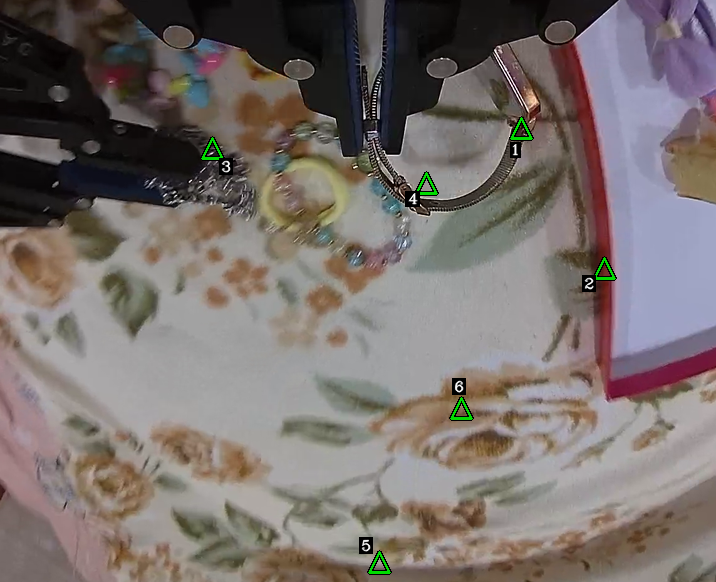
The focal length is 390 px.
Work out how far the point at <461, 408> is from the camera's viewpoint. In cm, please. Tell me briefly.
Depth: 22.2 centimetres.

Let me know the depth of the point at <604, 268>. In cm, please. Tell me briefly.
Close to 14.6 centimetres.

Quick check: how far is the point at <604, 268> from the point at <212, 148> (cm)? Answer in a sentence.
The distance is about 18.3 centimetres.

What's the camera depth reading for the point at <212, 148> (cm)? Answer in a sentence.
It's about 15.4 centimetres away.

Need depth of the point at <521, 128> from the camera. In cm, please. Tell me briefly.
About 11.8 centimetres from the camera.

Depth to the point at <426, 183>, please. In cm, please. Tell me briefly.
Maybe 15.0 centimetres.

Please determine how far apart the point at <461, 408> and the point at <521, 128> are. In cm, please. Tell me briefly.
Roughly 16.5 centimetres.

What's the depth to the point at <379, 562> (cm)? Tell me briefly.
39.8 centimetres, roughly.

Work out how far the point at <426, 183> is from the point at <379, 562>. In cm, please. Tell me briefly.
Around 46.1 centimetres.

